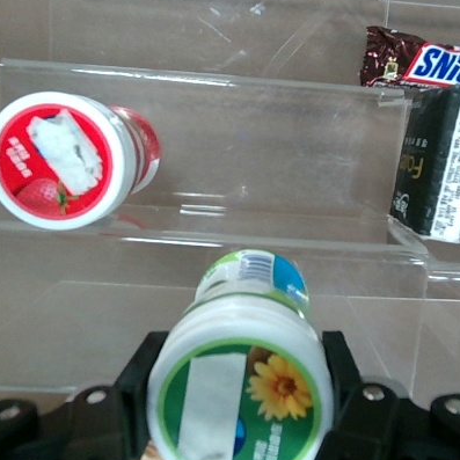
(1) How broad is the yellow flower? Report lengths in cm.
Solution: Approximately 1.4 cm
